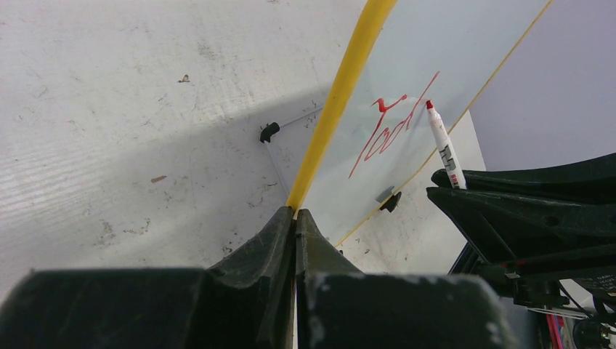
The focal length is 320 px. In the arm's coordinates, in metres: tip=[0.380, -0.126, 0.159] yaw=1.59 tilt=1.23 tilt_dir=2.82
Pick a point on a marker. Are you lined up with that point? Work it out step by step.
Marker: pixel (439, 131)
Where the gripper would land if lowered vertically: (177, 226)
Error right in the picture ≈ 0.101 m
Error up in the picture ≈ 0.061 m
Picture right, in the arm's axes = (cos(yaw), sin(yaw)) = (cos(1.59), sin(1.59)) = (-0.019, 1.000)
Picture up, in the arm's axes = (-sin(yaw), cos(yaw)) = (-1.000, -0.019)
Move = error right × picture right + error up × picture up = 0.101 × (-0.019, 1.000) + 0.061 × (-1.000, -0.019) = (-0.063, 0.100) m
Target = tip + move = (0.380, -0.126) + (-0.063, 0.100) = (0.317, -0.026) m
Length of the move = √((-0.063)² + 0.100²) = 0.118 m
Lined up (within 0.02 m)? 0.118 ≥ 0.02, so no
